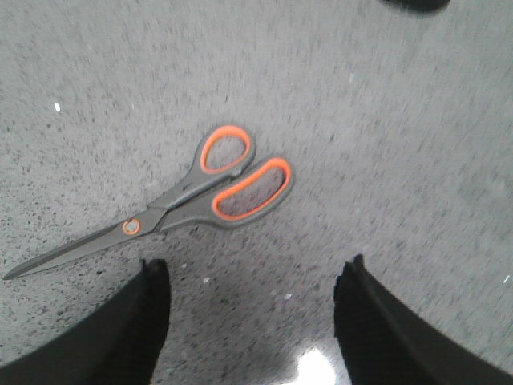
The scissors on the left side of the tool? Answer yes or no. -> Yes.
How far ahead, along the approach direction, is the scissors from the gripper fingers? Reply in plain English. -> It's 152 mm.
